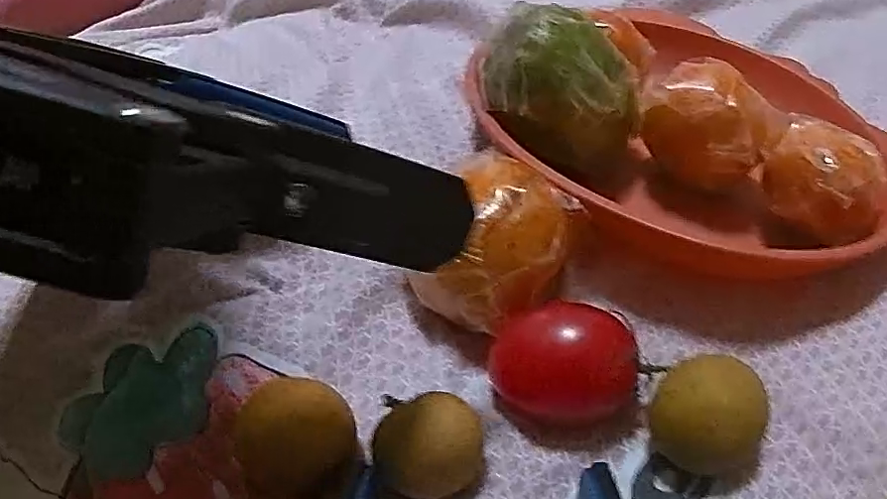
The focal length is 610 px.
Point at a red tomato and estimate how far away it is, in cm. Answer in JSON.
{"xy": [564, 362], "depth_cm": 12.6}
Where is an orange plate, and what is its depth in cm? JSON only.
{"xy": [723, 246], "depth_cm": 12.8}
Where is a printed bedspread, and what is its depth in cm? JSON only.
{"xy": [24, 435], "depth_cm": 13.5}
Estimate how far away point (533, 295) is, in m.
0.14
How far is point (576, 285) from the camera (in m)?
0.15
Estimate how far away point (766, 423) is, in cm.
11.7
